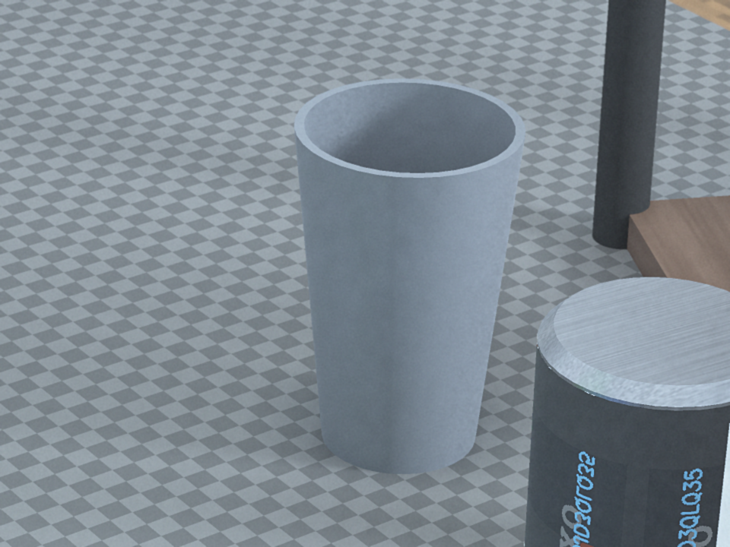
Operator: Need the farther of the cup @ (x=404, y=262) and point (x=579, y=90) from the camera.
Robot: point (x=579, y=90)
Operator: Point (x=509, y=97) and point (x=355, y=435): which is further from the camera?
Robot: point (x=509, y=97)
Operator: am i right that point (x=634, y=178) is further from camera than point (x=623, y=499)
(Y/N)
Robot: Y
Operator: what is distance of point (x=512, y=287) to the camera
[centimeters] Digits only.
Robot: 106.2
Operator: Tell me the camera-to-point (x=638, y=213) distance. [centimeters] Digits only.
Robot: 108.4
